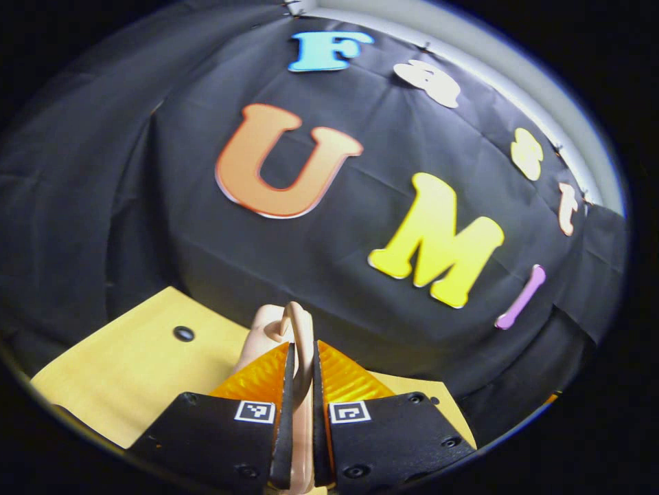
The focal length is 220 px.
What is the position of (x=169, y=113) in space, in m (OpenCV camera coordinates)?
(-0.402, -0.405, 0.340)

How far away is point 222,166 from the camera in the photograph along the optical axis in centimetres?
41.8

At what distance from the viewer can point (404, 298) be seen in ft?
1.664

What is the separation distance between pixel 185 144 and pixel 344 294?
1.875 feet

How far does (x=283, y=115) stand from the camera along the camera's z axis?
41.2cm

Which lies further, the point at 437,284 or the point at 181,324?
the point at 437,284

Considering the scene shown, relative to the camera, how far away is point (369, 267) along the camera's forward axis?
49.3 centimetres

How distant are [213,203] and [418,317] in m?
0.604

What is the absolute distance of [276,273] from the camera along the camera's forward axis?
47.9 centimetres

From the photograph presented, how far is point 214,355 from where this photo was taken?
358mm

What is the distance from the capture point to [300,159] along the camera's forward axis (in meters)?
0.438

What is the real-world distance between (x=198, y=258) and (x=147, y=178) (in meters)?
0.283

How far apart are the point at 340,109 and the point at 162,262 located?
634 mm

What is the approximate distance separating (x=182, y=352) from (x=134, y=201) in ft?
1.455

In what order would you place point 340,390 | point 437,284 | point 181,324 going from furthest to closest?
point 437,284 → point 181,324 → point 340,390

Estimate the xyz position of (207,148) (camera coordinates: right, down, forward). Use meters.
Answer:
(-0.279, -0.266, 0.403)

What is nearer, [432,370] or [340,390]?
[340,390]

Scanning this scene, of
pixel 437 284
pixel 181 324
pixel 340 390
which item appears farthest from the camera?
pixel 437 284

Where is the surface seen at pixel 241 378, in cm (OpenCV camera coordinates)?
(-3.9, 6.9, 7.7)

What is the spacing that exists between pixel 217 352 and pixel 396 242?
0.489 meters

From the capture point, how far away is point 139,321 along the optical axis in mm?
293

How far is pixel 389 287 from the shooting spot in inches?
19.73
